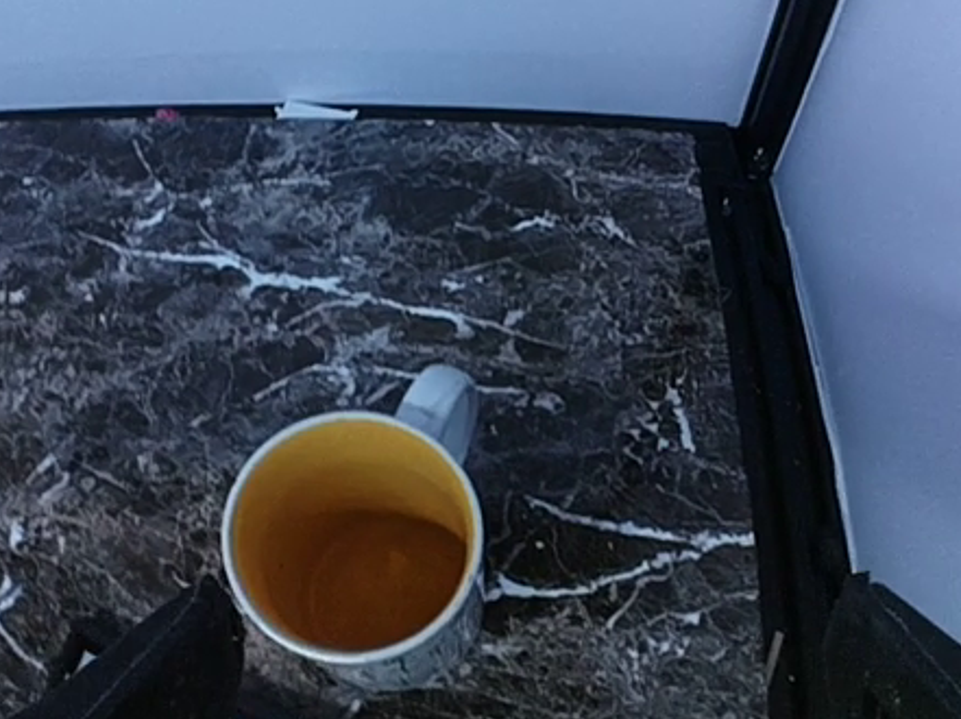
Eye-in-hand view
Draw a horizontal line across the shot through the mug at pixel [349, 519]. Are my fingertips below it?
Yes.

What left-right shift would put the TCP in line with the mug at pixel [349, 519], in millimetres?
Looks like 79 mm left.

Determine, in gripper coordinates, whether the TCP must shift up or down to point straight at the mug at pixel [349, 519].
Move the gripper down.

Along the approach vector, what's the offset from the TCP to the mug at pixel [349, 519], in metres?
The mug at pixel [349, 519]: 0.161 m.

